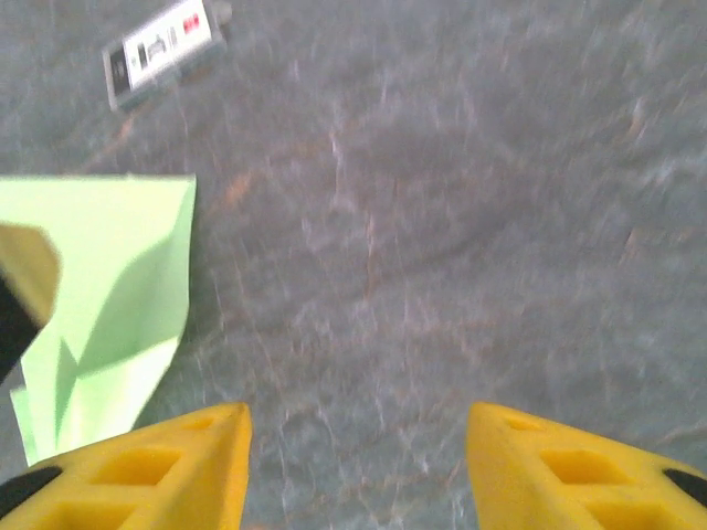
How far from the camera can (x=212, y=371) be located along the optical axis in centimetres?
21.4

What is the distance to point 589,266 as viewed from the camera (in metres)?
0.170

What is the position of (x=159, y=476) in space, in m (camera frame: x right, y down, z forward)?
(-0.033, 0.036, 0.071)

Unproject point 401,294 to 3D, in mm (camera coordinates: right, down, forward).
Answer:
(19, 15, 193)

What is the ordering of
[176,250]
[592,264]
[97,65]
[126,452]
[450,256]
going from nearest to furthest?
[126,452] → [592,264] → [450,256] → [176,250] → [97,65]

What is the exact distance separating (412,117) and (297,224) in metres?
0.079

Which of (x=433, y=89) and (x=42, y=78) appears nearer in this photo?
(x=433, y=89)

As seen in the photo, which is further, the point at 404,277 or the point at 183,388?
the point at 183,388

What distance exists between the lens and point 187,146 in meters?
0.264

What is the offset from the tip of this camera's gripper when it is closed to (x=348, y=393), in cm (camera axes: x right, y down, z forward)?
(-0.4, 2.2, 9.4)

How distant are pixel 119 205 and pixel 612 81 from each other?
27.3 cm

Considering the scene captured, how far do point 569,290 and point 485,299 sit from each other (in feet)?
0.106

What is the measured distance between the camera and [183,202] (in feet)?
0.818

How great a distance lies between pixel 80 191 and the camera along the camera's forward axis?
28.3 cm

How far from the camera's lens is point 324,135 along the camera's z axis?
0.232m

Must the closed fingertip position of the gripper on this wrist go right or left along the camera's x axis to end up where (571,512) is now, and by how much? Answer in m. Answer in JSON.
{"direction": "right", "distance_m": 0.027}

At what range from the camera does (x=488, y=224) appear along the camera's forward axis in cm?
18.8

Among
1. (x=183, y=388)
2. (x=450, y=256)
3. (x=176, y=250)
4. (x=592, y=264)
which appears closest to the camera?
(x=592, y=264)

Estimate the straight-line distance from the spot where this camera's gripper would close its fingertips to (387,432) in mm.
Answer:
92

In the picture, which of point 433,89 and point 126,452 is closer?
point 126,452

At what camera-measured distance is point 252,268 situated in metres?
0.223

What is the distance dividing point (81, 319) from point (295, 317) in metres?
0.131

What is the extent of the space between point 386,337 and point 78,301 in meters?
0.182

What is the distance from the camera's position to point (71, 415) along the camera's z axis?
0.219 m

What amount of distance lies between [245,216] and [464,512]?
17.2cm

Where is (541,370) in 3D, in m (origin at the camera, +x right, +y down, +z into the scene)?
(0.071, 0.042, 0.165)

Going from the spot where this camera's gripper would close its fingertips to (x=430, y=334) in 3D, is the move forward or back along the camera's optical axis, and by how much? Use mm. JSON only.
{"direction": "forward", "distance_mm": 90}
